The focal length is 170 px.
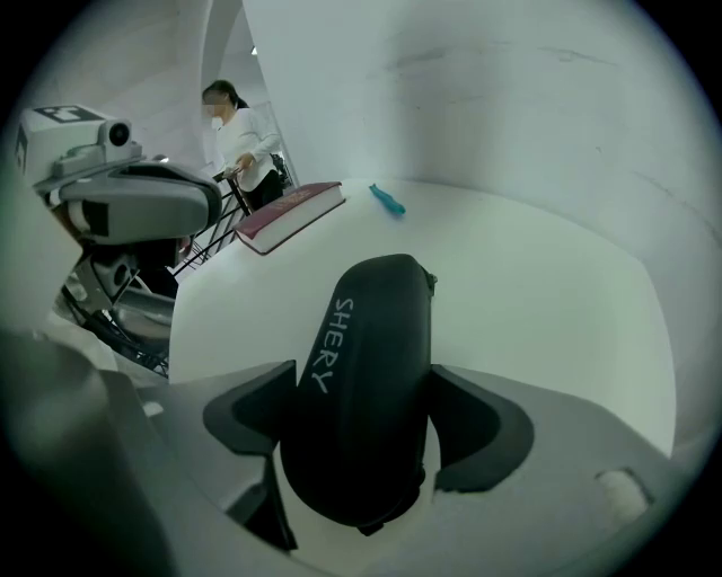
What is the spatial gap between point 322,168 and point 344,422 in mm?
747

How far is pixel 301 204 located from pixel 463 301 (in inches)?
11.80

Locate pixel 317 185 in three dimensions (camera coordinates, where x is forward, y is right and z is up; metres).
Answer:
(0.353, -0.102, 0.230)

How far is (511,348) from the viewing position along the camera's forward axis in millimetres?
102

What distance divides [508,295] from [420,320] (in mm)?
103

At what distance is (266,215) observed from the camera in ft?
0.940

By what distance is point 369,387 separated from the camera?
0.273 ft

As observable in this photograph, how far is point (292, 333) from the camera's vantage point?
15.6 cm

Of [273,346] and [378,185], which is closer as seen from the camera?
[273,346]

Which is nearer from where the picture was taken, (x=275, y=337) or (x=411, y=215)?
(x=275, y=337)

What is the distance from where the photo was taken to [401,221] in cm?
25.3

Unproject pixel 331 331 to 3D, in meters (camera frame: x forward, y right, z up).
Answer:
(0.101, -0.019, -0.028)

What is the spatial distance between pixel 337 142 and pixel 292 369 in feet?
2.029

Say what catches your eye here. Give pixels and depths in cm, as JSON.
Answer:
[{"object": "case", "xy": [367, 383], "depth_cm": 8.4}]

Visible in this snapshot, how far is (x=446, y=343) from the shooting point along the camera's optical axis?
121mm

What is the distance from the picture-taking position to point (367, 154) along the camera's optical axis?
1.363ft

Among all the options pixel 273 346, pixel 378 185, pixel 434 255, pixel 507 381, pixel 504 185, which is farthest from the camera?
pixel 378 185

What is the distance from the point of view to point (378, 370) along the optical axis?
0.291 feet
